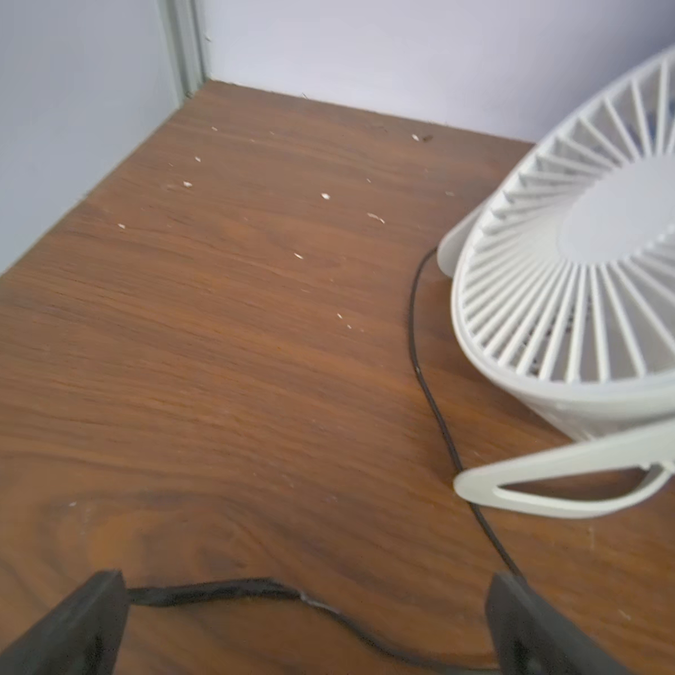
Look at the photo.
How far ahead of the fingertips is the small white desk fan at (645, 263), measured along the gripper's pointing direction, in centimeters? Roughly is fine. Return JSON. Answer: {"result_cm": 7}
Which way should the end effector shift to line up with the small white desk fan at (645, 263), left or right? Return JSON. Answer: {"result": "right"}
